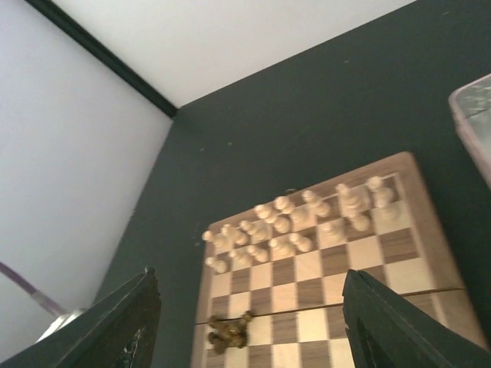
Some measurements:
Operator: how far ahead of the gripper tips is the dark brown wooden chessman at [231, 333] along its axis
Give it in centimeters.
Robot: around 14.8 centimetres
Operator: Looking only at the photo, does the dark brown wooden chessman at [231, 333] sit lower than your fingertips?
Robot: yes
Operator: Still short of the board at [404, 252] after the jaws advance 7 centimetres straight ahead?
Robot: yes
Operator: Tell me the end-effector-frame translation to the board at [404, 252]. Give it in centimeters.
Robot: 13.8 centimetres to the right / 9.8 centimetres down / 14.2 centimetres forward
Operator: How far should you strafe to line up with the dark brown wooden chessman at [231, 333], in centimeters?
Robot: 1.7 centimetres to the left
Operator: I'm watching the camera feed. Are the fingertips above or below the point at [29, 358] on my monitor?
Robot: above
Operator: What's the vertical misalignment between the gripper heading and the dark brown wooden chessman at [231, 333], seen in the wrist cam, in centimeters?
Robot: 21.3 centimetres down
